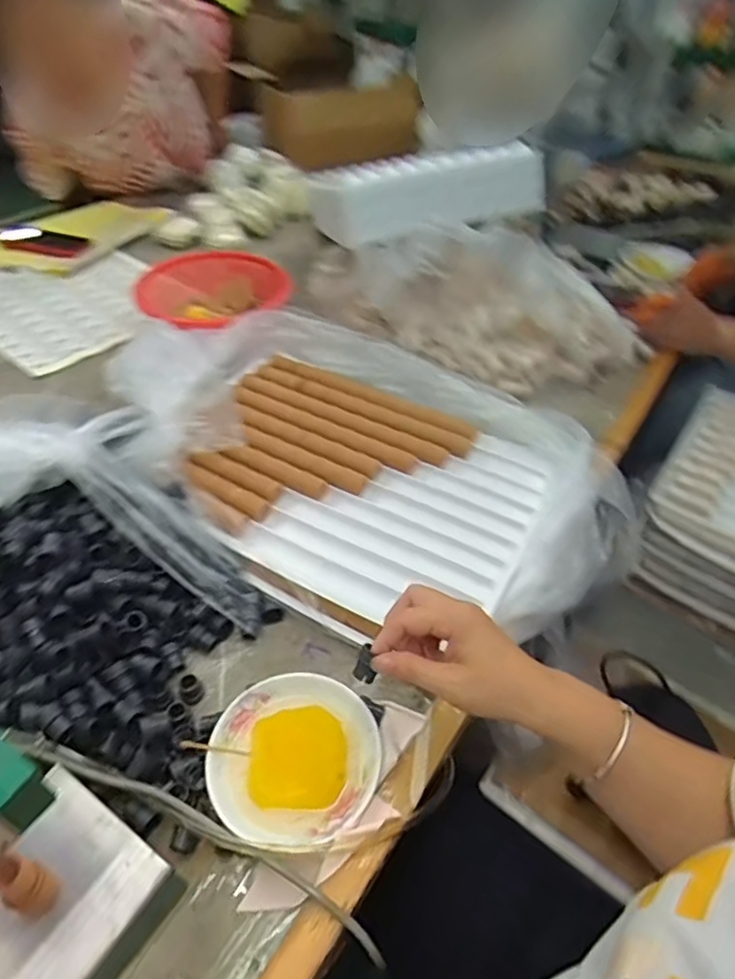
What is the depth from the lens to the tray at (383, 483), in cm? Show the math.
Opposite edges: (187, 457), (499, 603)
Real size across the view ≈ 39.1 cm
Size in the image = √((499 − 187)² + (603 − 457)²) = 344 px
Focal length ≈ 600 px
Depth = focal length × real size / size in the image = 600 × 39.1 / 344 = 68.2 cm
